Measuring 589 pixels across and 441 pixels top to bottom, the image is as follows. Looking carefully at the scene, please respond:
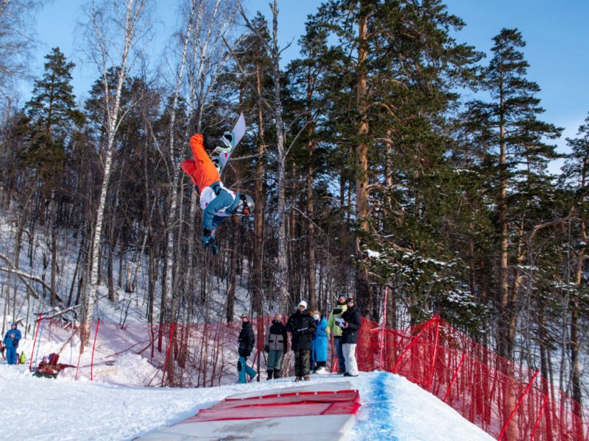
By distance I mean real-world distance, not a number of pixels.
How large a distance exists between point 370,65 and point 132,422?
11.9m

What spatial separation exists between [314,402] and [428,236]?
28.2ft

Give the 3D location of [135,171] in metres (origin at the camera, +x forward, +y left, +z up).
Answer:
(27.72, 9.89, 3.05)

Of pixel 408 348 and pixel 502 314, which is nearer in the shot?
pixel 408 348

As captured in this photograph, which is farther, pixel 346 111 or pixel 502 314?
pixel 502 314

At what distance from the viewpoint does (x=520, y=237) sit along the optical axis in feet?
59.6

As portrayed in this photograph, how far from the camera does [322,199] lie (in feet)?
53.7

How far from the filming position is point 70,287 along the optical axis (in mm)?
27203

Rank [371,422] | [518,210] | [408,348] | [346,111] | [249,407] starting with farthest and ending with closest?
[518,210]
[346,111]
[408,348]
[249,407]
[371,422]

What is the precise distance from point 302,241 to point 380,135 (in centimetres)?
1556

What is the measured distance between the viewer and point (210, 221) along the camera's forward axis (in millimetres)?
7250

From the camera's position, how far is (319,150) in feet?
60.0

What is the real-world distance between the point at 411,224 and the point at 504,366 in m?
4.93

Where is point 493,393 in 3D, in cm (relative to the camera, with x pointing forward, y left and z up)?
(1096, -491, -427)

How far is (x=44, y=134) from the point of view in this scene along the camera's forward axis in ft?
86.0

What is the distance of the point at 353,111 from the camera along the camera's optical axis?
539 inches

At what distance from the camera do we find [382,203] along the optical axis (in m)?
14.5

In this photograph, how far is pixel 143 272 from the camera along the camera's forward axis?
29.9 meters

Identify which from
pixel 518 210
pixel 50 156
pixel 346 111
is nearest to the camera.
pixel 346 111

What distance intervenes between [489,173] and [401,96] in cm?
582

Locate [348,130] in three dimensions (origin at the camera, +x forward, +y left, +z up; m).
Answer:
(13.77, -1.67, 2.79)

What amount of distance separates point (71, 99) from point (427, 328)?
1059 inches

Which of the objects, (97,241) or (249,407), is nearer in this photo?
(249,407)
